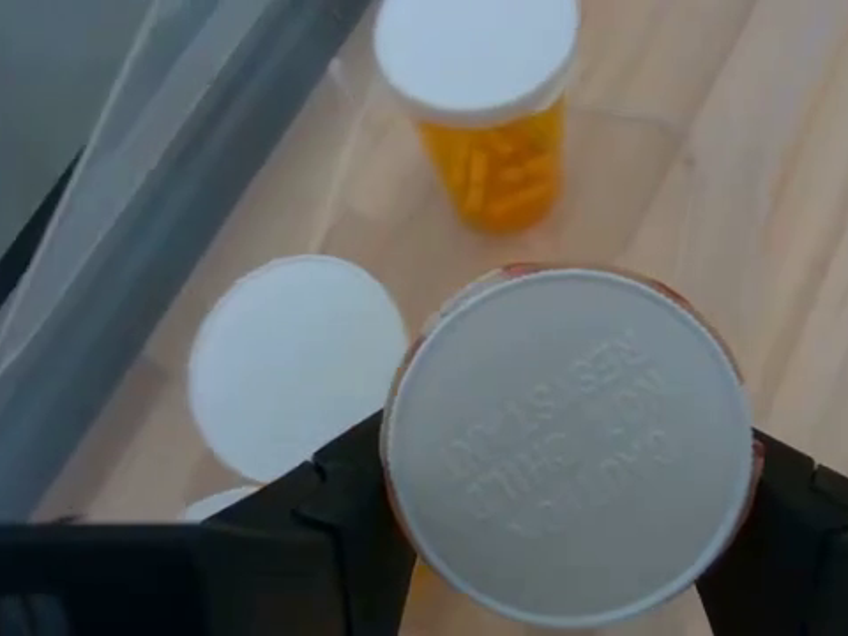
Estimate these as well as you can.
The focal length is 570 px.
Which is closer: the orange bottle at <481, 106>, the white cap at <567, 444>?
the white cap

Determine the physical width of the white cap at <567, 444>. In cm, please. A rough figure will do.
4 cm

dist the white cap at <567, 444> to the orange bottle at <481, 106> in cm? A rough figure will do.
8 cm

